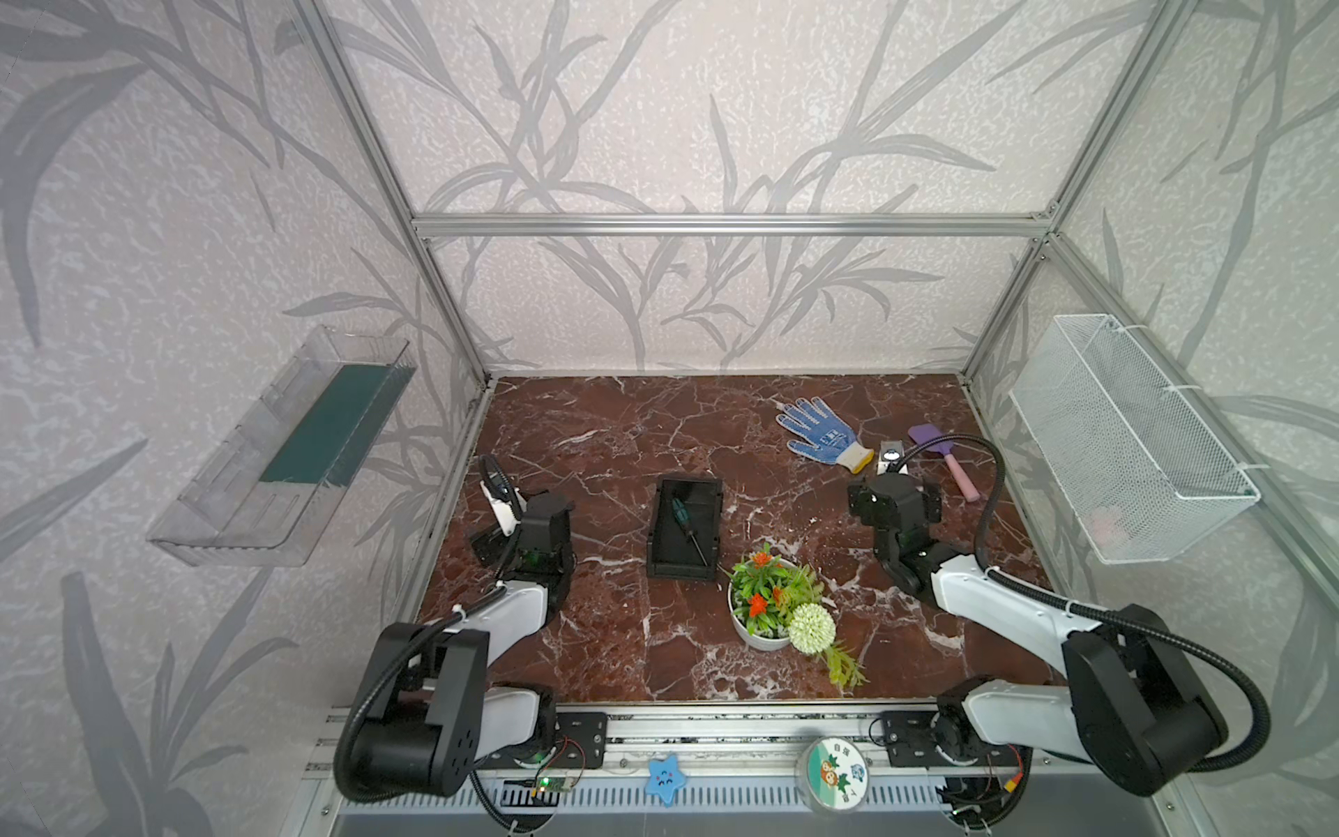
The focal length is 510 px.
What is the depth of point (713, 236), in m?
1.01
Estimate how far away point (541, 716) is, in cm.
65.6
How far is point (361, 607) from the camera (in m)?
0.85
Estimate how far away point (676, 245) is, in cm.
102.2
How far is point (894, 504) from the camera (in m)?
0.67
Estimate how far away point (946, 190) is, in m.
0.94
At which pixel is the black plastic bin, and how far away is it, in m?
(684, 538), 0.960 m
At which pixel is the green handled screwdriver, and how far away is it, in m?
(678, 508), 0.978 m
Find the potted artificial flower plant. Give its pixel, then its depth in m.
(777, 601), 0.701 m
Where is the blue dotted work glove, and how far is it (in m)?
(828, 441), 1.107 m
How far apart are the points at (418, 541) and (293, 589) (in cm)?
29.5
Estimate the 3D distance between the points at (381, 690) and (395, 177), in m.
0.84
